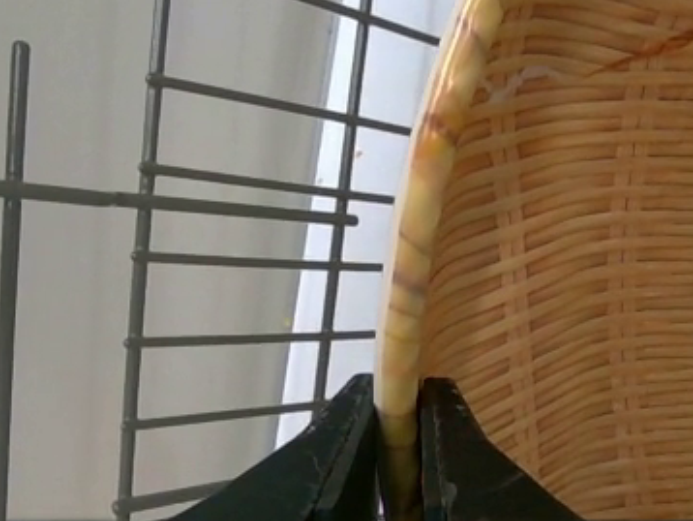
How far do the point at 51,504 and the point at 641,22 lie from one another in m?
0.41

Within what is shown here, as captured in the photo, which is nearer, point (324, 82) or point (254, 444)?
point (324, 82)

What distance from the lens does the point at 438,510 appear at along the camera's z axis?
0.295 feet

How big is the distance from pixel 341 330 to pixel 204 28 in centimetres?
18.2

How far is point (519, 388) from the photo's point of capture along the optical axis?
158 mm

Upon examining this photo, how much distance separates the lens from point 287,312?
49.2cm

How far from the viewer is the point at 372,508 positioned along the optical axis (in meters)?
0.12

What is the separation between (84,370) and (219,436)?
4.00 inches

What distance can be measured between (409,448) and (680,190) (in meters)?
0.09

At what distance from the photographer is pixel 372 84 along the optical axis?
42.6 cm

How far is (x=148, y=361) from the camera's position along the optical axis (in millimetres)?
457

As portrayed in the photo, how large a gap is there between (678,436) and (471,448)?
10.2 cm

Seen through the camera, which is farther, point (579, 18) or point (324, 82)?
point (324, 82)

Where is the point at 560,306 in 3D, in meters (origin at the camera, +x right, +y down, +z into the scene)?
(0.047, 0.010, 0.160)

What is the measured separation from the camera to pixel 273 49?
1.518 feet

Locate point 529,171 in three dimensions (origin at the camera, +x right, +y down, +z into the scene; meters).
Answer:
(0.036, -0.017, 0.148)

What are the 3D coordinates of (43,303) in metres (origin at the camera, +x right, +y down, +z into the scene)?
(-0.156, 0.023, 0.415)

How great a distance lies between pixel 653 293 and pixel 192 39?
330 mm

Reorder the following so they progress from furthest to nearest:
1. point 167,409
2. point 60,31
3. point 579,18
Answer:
point 167,409, point 60,31, point 579,18

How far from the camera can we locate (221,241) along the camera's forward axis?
0.47 metres

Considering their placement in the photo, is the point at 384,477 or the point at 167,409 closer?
the point at 384,477

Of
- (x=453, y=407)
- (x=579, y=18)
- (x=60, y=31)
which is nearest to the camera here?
(x=453, y=407)

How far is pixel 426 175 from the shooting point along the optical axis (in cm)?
10.9
